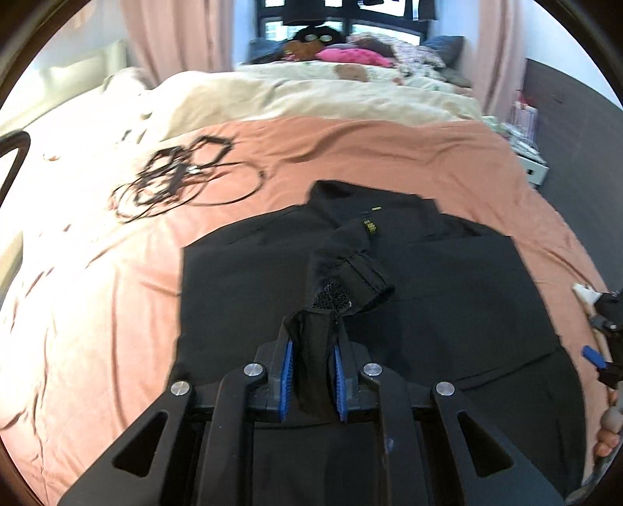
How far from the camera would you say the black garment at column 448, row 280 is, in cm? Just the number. 30.4
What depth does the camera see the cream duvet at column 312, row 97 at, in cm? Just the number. 69.2
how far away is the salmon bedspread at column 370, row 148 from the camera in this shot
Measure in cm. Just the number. 54.9
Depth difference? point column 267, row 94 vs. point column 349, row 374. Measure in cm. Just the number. 63.3
